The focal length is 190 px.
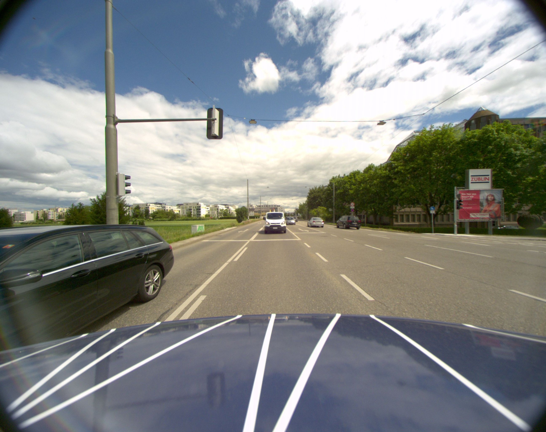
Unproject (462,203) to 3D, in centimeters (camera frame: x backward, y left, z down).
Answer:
(-1965, -1931, -149)

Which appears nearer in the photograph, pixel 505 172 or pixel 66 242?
pixel 66 242

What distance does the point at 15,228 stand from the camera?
2187cm

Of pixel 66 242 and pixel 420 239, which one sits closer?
pixel 66 242

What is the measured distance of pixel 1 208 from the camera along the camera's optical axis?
858 inches

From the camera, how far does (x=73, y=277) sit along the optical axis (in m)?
2.36

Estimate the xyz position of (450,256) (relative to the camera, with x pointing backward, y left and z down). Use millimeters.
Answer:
(-7709, -7098, 1550)

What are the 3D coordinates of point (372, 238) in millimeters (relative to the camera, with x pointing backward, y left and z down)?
(-14456, -7460, 1490)

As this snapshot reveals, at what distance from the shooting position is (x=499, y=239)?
1490 centimetres

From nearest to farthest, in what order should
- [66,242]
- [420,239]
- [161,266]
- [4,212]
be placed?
[66,242]
[161,266]
[420,239]
[4,212]

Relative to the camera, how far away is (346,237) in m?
14.5

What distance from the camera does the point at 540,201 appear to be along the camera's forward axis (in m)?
18.0

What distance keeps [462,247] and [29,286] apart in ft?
49.2

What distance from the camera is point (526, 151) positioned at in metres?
20.5

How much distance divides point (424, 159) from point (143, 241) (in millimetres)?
34312

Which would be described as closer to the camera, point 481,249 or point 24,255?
point 24,255

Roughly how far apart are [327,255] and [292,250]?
1986mm

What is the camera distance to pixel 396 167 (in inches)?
1189

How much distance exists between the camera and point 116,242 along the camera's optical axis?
10.5 feet

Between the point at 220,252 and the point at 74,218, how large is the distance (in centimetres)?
2108

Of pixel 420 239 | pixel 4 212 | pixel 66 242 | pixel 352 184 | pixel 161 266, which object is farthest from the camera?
pixel 352 184

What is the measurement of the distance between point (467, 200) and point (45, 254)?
28.4 m

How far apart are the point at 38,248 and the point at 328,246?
33.0 feet
